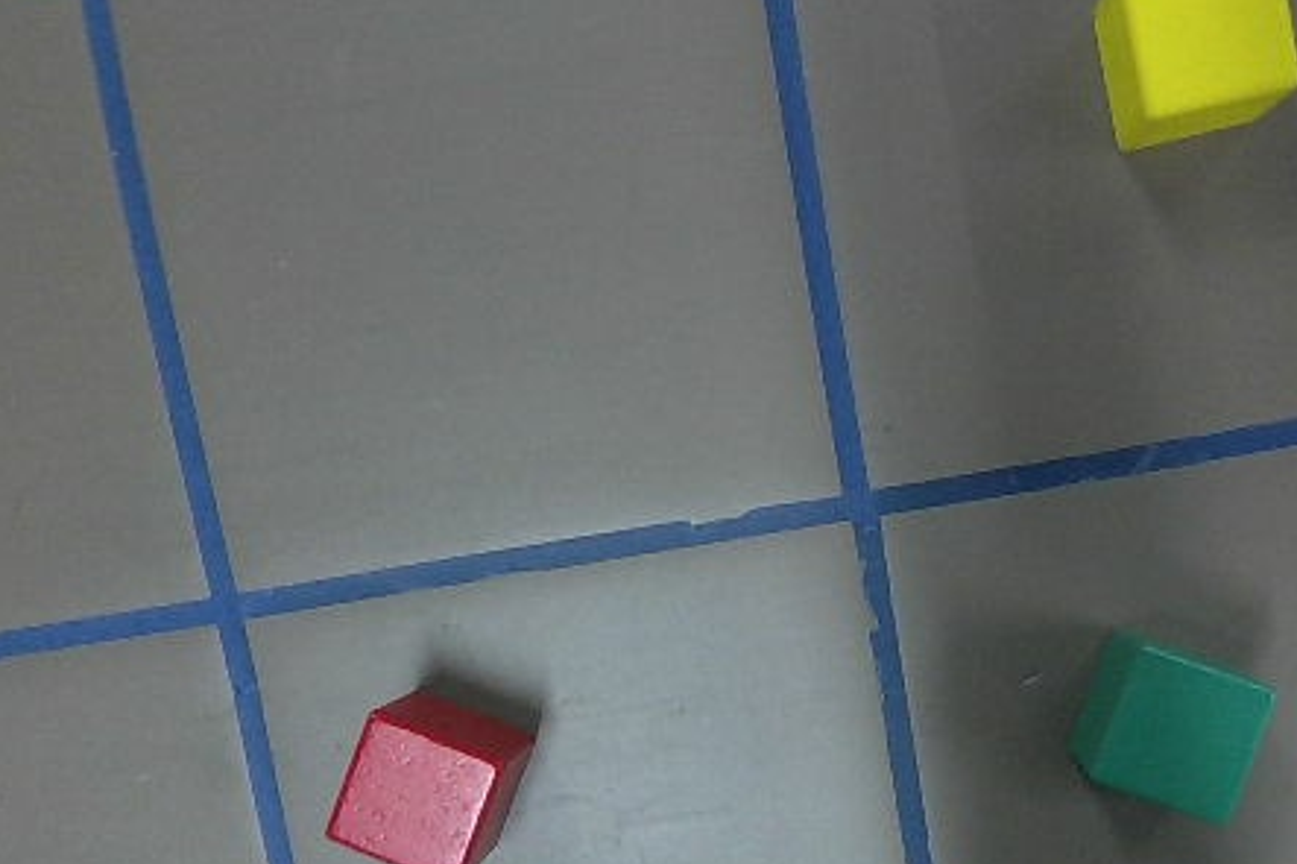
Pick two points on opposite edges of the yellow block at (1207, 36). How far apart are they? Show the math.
Physical span: about 6.1 cm
Edge pixels: (1101, 61), (1290, 17)
Span in the image = sqrt((1290 - 1101)^2 + (61 - 17)^2) = 194 px
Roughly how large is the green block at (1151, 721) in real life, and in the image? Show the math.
Physical span: about 5.8 cm
Edge pixels: (1089, 700), (1255, 757)
Span in the image = sqrt((1255 - 1089)^2 + (757 - 700)^2) = 176 px
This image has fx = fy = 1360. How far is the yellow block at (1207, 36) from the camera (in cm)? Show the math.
Depth = focal length * physical span / span in the image = 1360 * 6.1 / 194 = 42.8 cm
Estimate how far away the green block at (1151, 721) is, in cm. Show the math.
Depth = focal length * physical span / span in the image = 1360 * 5.8 / 176 = 44.8 cm
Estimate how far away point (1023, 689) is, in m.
0.50
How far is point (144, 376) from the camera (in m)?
0.50
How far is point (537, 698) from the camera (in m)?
0.51
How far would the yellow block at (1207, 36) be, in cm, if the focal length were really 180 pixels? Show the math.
Depth = focal length * physical span / span in the image = 180 * 6.1 / 194 = 5.7 cm
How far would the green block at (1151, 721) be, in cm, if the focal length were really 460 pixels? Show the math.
Depth = focal length * physical span / span in the image = 460 * 5.8 / 176 = 15.2 cm
